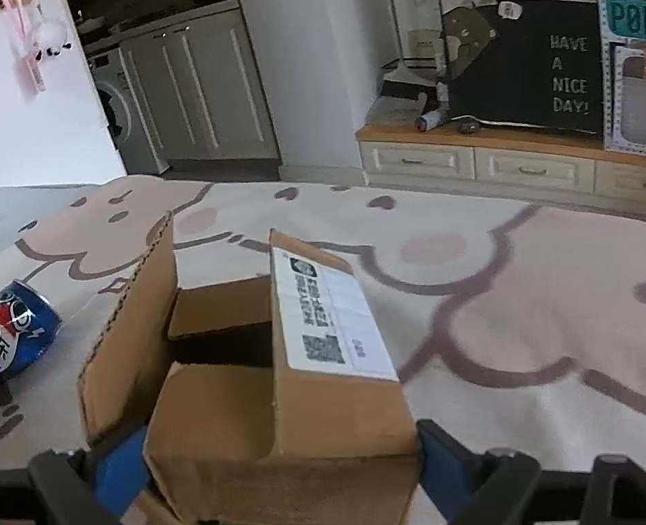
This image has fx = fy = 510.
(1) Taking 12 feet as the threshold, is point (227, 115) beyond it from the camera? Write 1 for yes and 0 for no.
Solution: 0
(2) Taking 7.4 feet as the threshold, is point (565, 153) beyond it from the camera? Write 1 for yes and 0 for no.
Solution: 0
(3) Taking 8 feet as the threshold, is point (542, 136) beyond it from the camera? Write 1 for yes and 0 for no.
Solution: 0
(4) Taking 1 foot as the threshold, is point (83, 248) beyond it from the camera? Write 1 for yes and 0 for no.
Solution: 1
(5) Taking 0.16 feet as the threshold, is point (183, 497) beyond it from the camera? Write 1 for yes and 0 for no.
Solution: 1
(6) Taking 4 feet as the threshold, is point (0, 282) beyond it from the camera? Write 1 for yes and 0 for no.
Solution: 0
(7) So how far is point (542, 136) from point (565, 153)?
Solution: The 3D distance between point (542, 136) and point (565, 153) comes to 0.4 feet.
